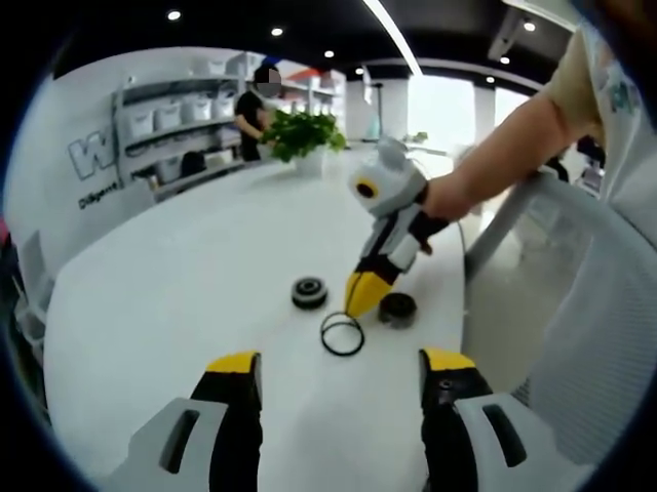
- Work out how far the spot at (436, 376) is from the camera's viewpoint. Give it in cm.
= 7.5
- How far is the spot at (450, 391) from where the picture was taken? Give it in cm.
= 6.4
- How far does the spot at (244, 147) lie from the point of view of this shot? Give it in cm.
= 145.2
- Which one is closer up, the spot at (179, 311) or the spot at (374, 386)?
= spot at (374, 386)
